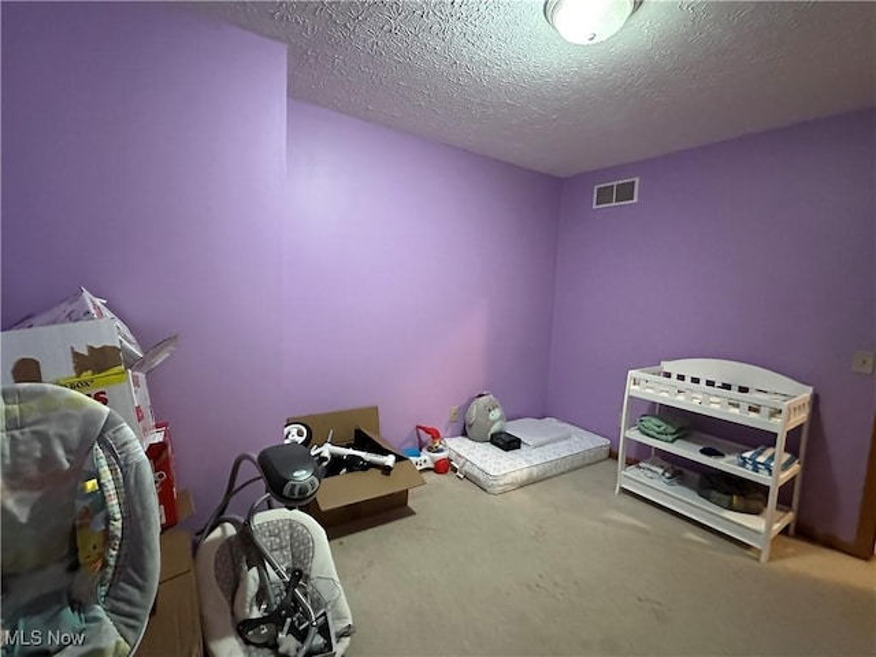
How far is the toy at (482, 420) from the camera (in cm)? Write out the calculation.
Edges: (484, 392), (484, 442)
True size ≈ 36.3 cm
Size in pixels = 442 − 392 = 50 px
Focal length ≈ 400 px
Depth = focal length × true size ÷ size in pixels = 400 × 36.3 ÷ 50 = 290.4 cm
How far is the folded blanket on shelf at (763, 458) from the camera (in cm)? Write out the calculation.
Edges: (740, 454), (791, 466)
True size ≈ 25.8 cm
Size in pixels = √((791 − 740)² + (466 − 454)²) = 52 px
Depth = focal length × true size ÷ size in pixels = 400 × 25.8 ÷ 52 = 198.5 cm
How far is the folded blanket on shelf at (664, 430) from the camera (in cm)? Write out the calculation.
Edges: (637, 419), (686, 435)
True size ≈ 30.6 cm
Size in pixels = √((686 − 637)² + (435 − 419)²) = 52 px
Depth = focal length × true size ÷ size in pixels = 400 × 30.6 ÷ 52 = 235.4 cm
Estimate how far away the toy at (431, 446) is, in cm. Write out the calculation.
Edges: (425, 425), (440, 474)
True size ≈ 34.7 cm
Size in pixels = √((440 − 425)² + (474 − 425)²) = 51 px
Depth = focal length × true size ÷ size in pixels = 400 × 34.7 ÷ 51 = 272.2 cm
